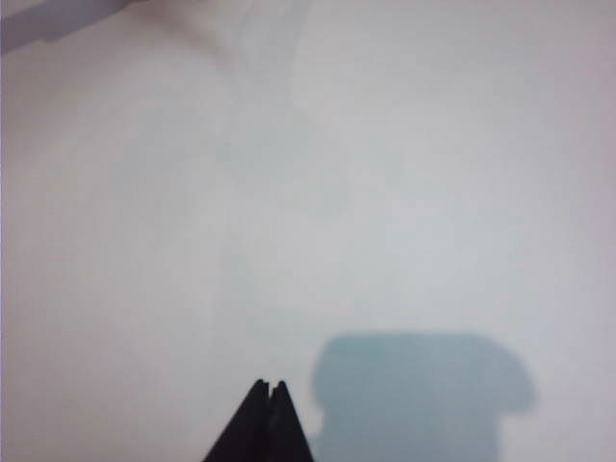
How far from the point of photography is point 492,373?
0.173m

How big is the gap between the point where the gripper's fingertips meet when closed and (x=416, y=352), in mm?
102

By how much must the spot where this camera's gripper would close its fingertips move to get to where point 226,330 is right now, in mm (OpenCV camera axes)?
(-32, 10, 111)

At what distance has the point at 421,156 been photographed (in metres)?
0.234

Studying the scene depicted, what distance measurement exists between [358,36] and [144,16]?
19.2cm

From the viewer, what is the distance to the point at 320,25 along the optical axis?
311 millimetres

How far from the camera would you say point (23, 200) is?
0.283 m

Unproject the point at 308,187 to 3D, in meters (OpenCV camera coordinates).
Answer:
(-0.003, -0.023, 0.240)

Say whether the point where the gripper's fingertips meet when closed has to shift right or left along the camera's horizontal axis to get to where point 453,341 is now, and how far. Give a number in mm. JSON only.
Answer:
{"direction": "right", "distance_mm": 67}

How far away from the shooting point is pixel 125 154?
0.936ft

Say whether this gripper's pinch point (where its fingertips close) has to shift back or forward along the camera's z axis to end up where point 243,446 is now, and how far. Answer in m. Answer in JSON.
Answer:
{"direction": "back", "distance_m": 0.018}

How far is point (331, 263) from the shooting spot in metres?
0.212

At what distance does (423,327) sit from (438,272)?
0.088 feet

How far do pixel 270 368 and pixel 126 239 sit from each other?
4.62 inches

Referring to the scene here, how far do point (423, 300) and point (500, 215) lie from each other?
5.6 centimetres

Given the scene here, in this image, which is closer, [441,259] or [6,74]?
[441,259]

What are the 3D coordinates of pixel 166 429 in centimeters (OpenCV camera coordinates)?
(-6.3, 8.6, 18.9)

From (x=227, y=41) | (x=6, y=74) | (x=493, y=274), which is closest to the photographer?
(x=493, y=274)

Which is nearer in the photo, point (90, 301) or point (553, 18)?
point (90, 301)

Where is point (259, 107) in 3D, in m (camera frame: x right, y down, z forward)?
(-0.035, -0.078, 0.281)

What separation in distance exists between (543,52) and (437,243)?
0.139 meters

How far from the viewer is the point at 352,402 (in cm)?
17.8

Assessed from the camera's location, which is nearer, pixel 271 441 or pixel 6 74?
pixel 271 441

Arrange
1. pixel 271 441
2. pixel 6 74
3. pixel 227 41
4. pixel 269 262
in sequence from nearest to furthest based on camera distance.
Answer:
pixel 271 441 < pixel 269 262 < pixel 227 41 < pixel 6 74

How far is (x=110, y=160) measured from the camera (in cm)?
28.5

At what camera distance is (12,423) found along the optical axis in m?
0.206

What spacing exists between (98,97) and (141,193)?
0.362 feet
